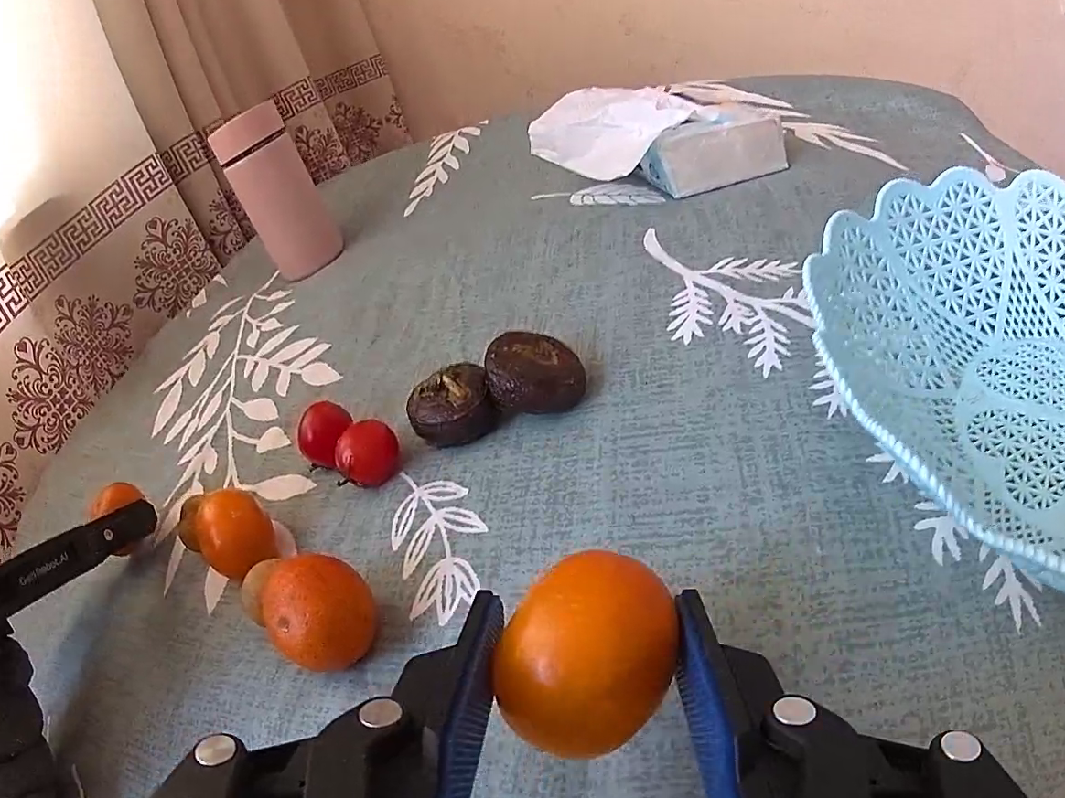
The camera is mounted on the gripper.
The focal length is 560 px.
Operator: Determine the physical width of the smooth orange fruit @ (586, 689). Measure in cm. Return JSON.
Robot: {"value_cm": 3.2}
Operator: Estimate depth: the tissue box @ (715, 156). Measure in cm. Return JSON.
Robot: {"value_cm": 31.0}
Operator: Length of the straight line joining the tissue box @ (715, 156) and the smooth orange fruit @ (586, 689)? Measure in cm. Return JSON.
Robot: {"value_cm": 33.1}
